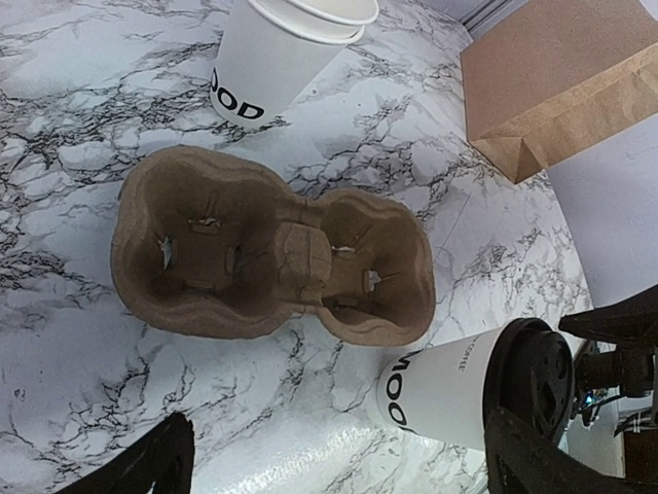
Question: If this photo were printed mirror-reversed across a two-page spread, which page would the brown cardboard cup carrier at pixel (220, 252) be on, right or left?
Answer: right

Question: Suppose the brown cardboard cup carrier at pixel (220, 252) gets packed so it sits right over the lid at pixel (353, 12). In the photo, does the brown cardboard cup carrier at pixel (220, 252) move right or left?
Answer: right

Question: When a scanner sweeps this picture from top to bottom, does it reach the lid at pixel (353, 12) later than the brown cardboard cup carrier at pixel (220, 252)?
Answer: no

